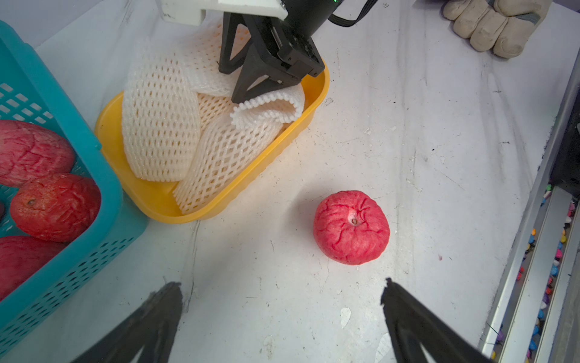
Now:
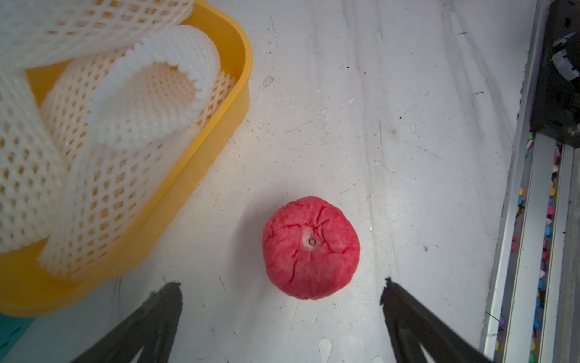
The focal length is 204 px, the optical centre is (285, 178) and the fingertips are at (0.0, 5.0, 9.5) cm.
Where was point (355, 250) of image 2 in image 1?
[386, 234]
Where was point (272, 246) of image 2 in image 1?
[326, 216]
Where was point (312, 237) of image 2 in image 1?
[355, 218]
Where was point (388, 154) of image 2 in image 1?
[419, 176]
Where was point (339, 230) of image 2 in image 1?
[377, 216]
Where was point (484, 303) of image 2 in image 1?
[486, 315]
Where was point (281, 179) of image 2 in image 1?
[328, 178]
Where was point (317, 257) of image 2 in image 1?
[359, 230]
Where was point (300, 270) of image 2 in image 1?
[345, 236]
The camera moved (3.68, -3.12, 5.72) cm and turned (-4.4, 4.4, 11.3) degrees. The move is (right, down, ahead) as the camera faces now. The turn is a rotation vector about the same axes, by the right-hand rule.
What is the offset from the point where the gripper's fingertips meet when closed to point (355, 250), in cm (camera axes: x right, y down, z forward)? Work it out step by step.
Same point in image 1: (386, 234)
Lens distortion: small
Corrected for the turn = (386, 234) rotated by (4.4, -4.4, -11.3) degrees = (373, 198)
Parallax in y = 198 - 250 = -52 px
Pixels from centre = 198 - 178 = 20 px
Depth = (focal length * move down - pixels from centre * move ahead) / parallax = (204 * (-3.12) - 20 * 5.72) / (-52) = (-636.48 - 114.4) / (-52) = -750.88 / (-52) = 14.4 cm
Right of the camera ≈ 5.0 cm
Down from the camera ≈ 4.8 cm
Offset = (right, down, depth) - fingertips = (5.0, 4.8, 14.4) - (0.0, 5.0, 9.5) = (5.0, -0.2, 4.9) cm
Would the fingertips close on that exact spot? no
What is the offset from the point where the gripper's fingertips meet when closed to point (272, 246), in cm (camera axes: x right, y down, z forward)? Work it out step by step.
Same point in image 1: (326, 216)
Lens distortion: small
Corrected for the turn = (326, 216) rotated by (4.4, -4.4, -11.3) degrees = (315, 193)
Parallax in y = 193 - 246 = -53 px
Pixels from centre = 193 - 178 = 15 px
Depth = (focal length * move down - pixels from centre * move ahead) / parallax = (204 * (-3.12) - 15 * 5.72) / (-53) = (-636.48 - 85.8) / (-53) = -722.28 / (-53) = 13.6 cm
Right of the camera ≈ -0.9 cm
Down from the camera ≈ 4.2 cm
Offset = (right, down, depth) - fingertips = (-0.9, 4.2, 13.6) - (0.0, 5.0, 9.5) = (-0.9, -0.8, 4.1) cm
Would the fingertips close on that exact spot? no
